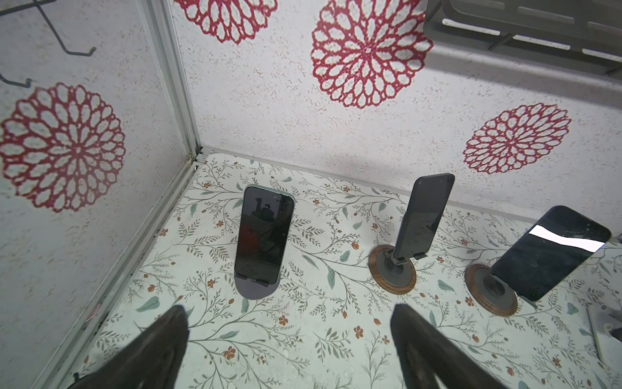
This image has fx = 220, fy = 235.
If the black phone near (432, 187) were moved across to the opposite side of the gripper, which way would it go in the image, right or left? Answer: left
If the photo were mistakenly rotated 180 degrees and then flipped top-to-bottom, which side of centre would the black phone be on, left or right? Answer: left
